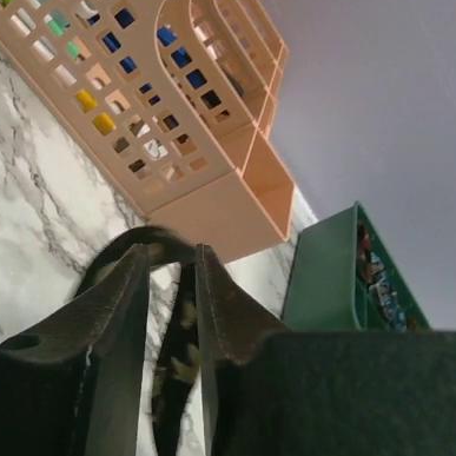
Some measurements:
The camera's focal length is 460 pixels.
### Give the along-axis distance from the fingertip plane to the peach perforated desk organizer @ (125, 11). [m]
Approx. 0.183 m.

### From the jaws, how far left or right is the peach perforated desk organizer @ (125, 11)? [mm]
34 mm to the left.

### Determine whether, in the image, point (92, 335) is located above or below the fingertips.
Below.

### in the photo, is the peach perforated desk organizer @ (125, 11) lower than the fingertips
No.

